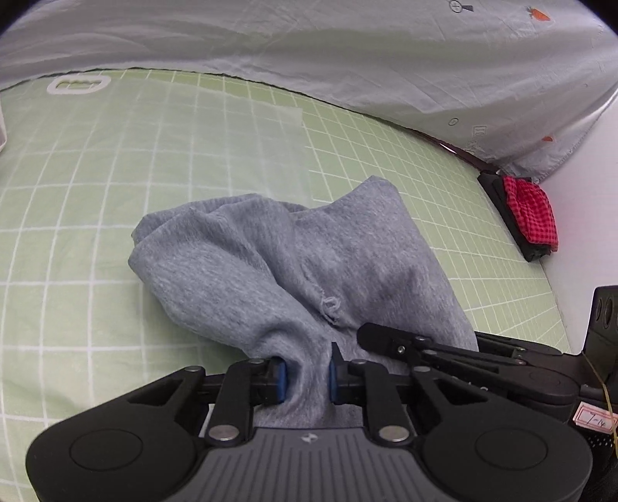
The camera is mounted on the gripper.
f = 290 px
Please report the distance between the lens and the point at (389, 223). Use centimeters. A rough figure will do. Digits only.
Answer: 20
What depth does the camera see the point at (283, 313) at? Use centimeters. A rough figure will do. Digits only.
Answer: 13
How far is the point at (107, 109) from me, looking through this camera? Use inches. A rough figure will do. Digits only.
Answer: 9
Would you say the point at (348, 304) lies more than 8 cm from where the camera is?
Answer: yes
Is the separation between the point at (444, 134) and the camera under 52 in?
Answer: yes
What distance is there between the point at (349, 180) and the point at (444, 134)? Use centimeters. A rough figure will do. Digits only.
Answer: 42
